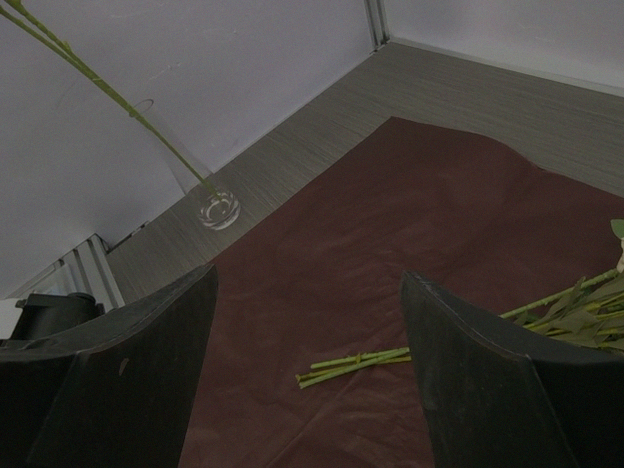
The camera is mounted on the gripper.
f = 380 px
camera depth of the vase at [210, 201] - 61.5 cm
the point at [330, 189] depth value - 57.5 cm
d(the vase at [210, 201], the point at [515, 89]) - 50.9 cm
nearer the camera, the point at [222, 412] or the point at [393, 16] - the point at [222, 412]
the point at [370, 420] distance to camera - 36.6 cm
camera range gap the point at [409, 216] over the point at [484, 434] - 41.4 cm
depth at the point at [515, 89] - 58.5 cm
